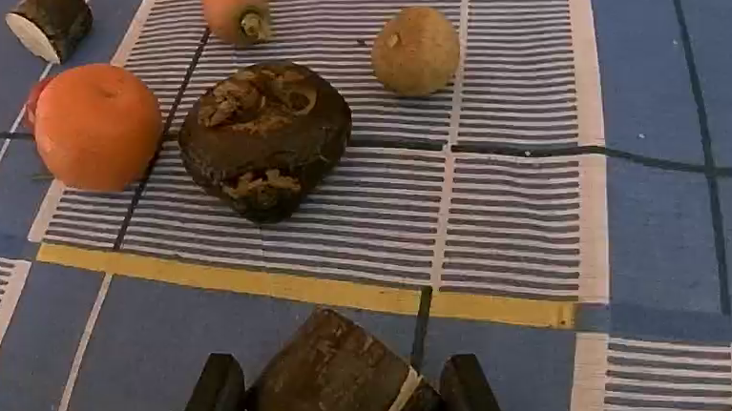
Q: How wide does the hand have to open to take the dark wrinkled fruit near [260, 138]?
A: 1.5 in
